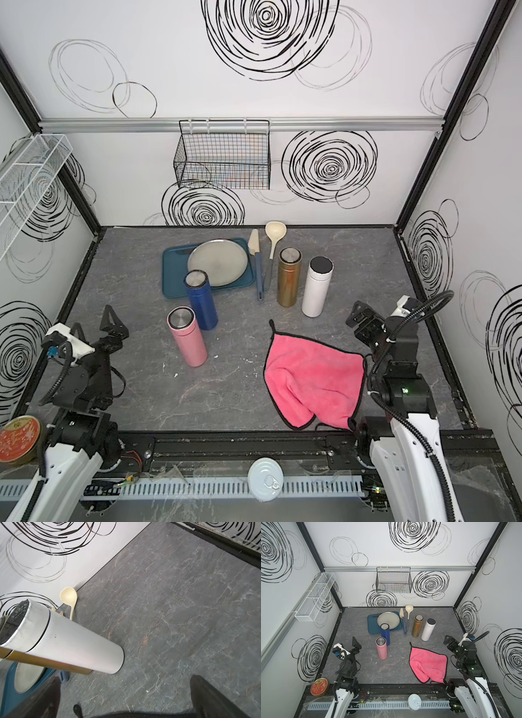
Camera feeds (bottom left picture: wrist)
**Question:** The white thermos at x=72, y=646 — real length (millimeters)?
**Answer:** 223 millimeters

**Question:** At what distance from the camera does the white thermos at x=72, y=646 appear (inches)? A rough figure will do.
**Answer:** 8 inches

